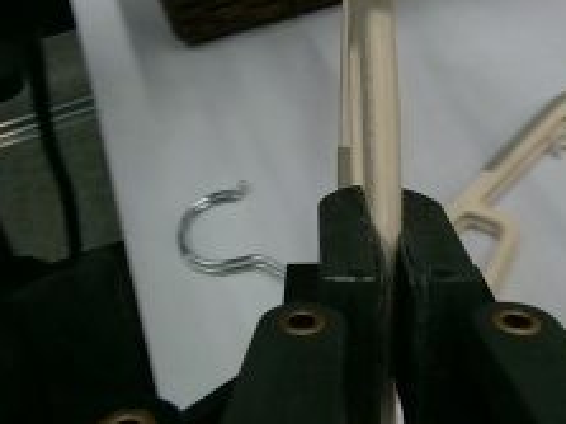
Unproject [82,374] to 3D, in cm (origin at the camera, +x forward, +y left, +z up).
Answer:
(35.2, 12.2, -10.0)

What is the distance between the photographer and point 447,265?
0.076 metres

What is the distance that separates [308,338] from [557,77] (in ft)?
1.061

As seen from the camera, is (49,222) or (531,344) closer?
(531,344)

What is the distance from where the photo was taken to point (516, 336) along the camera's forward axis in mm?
66

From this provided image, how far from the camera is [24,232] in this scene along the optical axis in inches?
47.99

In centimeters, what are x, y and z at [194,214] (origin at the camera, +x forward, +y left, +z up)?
(29.3, 4.6, -0.1)

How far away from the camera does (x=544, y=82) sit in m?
0.325

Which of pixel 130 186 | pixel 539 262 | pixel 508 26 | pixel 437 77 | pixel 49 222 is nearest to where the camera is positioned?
pixel 539 262

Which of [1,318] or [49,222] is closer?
[1,318]

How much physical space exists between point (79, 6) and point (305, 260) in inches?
11.99

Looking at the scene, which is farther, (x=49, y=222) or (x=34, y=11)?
(x=49, y=222)

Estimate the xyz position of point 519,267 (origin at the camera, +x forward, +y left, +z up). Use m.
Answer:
(0.248, -0.110, -0.026)

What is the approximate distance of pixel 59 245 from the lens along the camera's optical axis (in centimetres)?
117.9

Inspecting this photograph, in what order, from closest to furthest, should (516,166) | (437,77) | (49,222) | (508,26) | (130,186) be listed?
(516,166)
(130,186)
(437,77)
(508,26)
(49,222)

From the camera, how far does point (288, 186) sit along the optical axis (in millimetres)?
297

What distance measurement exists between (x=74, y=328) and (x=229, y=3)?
0.238m

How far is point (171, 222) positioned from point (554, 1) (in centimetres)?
30.7

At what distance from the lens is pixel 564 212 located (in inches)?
10.40

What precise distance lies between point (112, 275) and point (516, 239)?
0.278 meters

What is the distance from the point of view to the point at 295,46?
0.375 metres

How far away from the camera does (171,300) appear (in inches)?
10.31

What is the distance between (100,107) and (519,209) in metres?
0.260
